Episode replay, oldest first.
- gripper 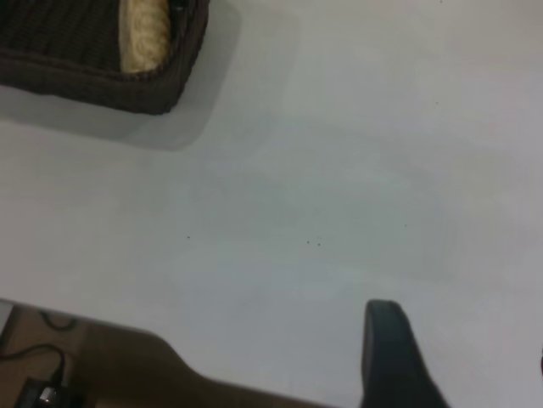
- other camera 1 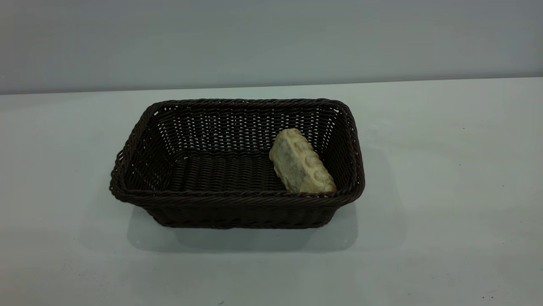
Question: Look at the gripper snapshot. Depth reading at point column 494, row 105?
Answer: 20.0in.

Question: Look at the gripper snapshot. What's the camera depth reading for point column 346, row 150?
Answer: I'd estimate 19.4in.

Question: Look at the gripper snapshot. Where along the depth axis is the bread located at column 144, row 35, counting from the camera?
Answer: Approximately 18.3in.

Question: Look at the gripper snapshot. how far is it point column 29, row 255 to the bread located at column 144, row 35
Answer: My estimate is 8.7in.

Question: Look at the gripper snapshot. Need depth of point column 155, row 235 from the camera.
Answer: Estimated at 18.2in.

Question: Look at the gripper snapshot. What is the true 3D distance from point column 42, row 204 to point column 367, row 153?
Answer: Best guess: 12.1in.

